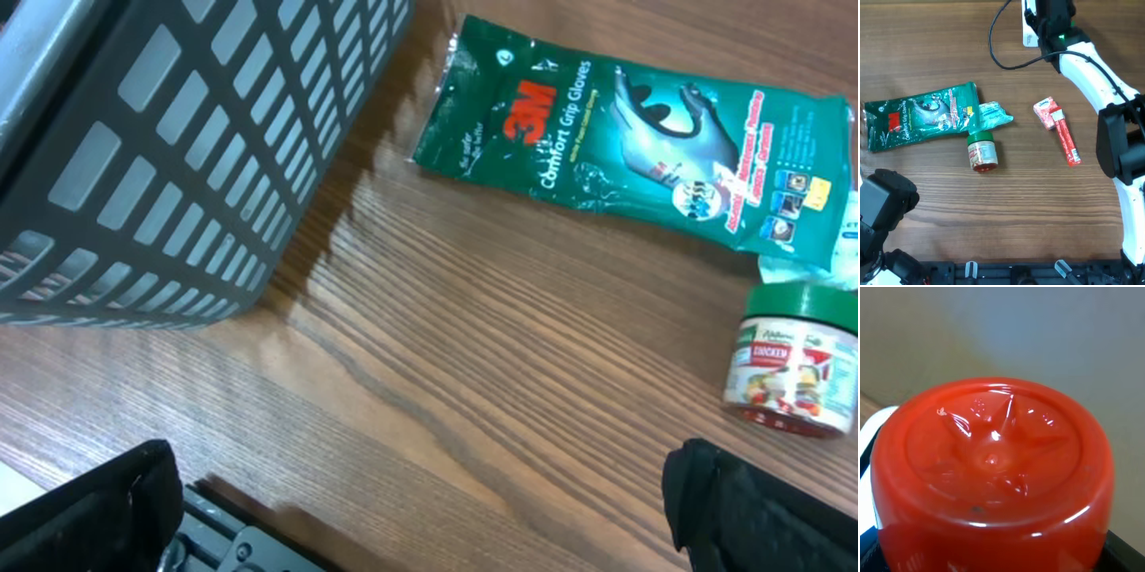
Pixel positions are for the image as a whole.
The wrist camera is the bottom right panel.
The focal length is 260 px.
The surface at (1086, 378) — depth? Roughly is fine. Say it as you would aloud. seventeen centimetres
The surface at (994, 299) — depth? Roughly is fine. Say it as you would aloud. fifteen centimetres
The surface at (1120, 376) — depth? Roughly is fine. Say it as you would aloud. seventeen centimetres
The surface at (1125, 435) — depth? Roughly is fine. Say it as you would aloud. twenty centimetres
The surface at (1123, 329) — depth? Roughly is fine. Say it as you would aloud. fourteen centimetres
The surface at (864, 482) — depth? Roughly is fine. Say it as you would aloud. fourteen centimetres
